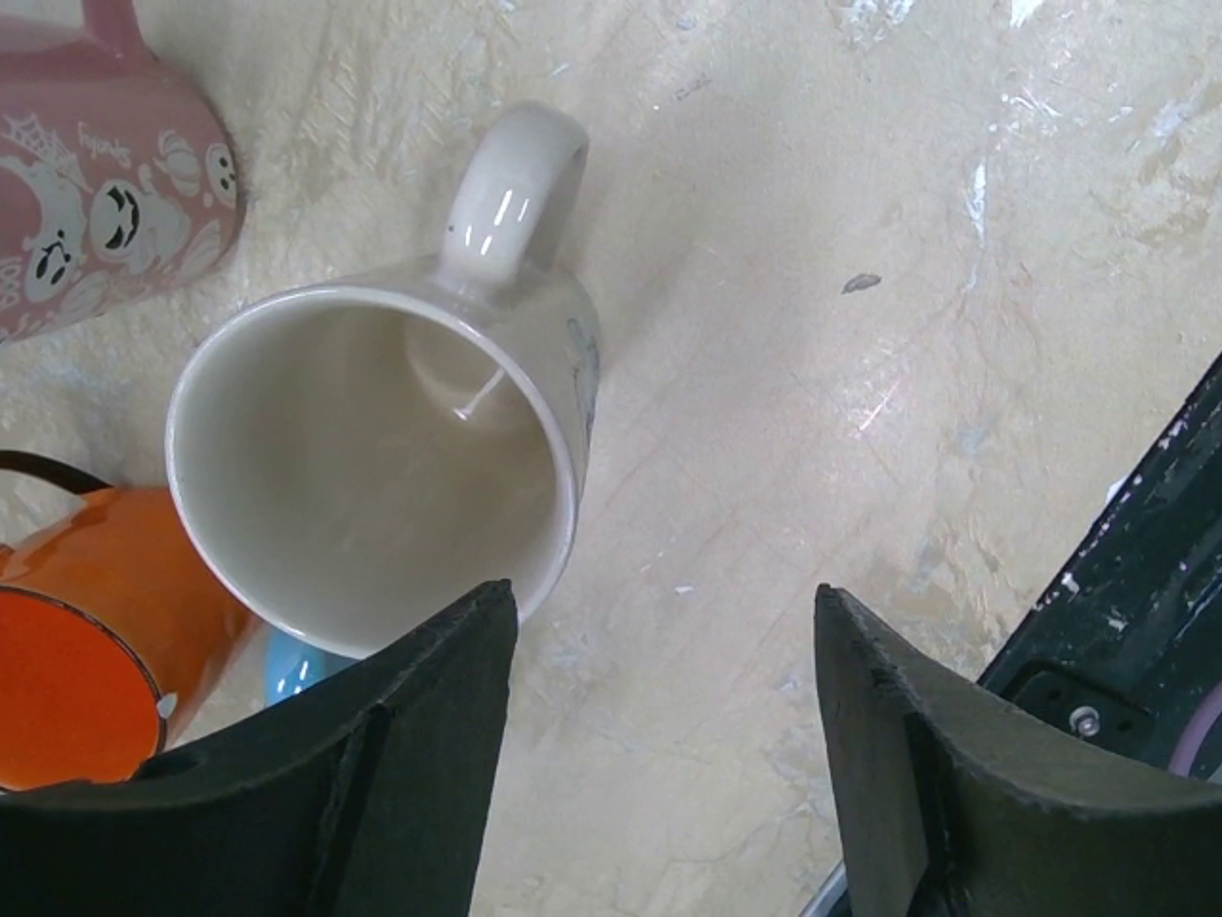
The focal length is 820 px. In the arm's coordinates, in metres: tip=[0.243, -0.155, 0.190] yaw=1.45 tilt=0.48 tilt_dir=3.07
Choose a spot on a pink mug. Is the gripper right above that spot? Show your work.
Pink mug: pixel (62, 182)
Where the gripper would land: (693, 362)
Error right in the image ≈ -0.154 m
Error up in the image ≈ 0.068 m
Image right, in the arm's axes = (cos(yaw), sin(yaw)) = (cos(1.45), sin(1.45)) = (0.121, 0.993)
Image up, in the arm's axes = (-sin(yaw), cos(yaw)) = (-0.993, 0.121)
Move = error right · image right + error up · image up = -0.154 · (0.121, 0.993) + 0.068 · (-0.993, 0.121) = (-0.086, -0.145) m
New position = tip + move = (0.243, -0.155) + (-0.086, -0.145) = (0.157, -0.300) m
Distance to move = √((-0.086)² + (-0.145)²) = 0.169 m
Lined up (within 0.02 m)? 0.169 ≥ 0.02, so no
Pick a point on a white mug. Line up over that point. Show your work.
White mug: pixel (394, 497)
Where the gripper would land: (693, 362)
Error right in the image ≈ -0.083 m
Error up in the image ≈ -0.017 m
Image right, in the arm's axes = (cos(yaw), sin(yaw)) = (cos(1.45), sin(1.45)) = (0.121, 0.993)
Image up, in the arm's axes = (-sin(yaw), cos(yaw)) = (-0.993, 0.121)
Move = error right · image right + error up · image up = -0.083 · (0.121, 0.993) + (-0.017) · (-0.993, 0.121) = (0.007, -0.084) m
New position = tip + move = (0.243, -0.155) + (0.007, -0.084) = (0.250, -0.239) m
Distance to move = √(0.007² + (-0.084)²) = 0.084 m
Already lined up (within 0.02 m)? 0.084 ≥ 0.02, so no
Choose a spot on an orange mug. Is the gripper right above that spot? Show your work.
Orange mug: pixel (56, 658)
Where the gripper would land: (693, 362)
Error right in the image ≈ -0.214 m
Error up in the image ≈ -0.086 m
Image right, in the arm's axes = (cos(yaw), sin(yaw)) = (cos(1.45), sin(1.45)) = (0.121, 0.993)
Image up, in the arm's axes = (-sin(yaw), cos(yaw)) = (-0.993, 0.121)
Move = error right · image right + error up · image up = -0.214 · (0.121, 0.993) + (-0.086) · (-0.993, 0.121) = (0.060, -0.223) m
New position = tip + move = (0.243, -0.155) + (0.060, -0.223) = (0.303, -0.378) m
Distance to move = √(0.060² + (-0.223)²) = 0.231 m
Lined up (within 0.02 m)? 0.231 ≥ 0.02, so no
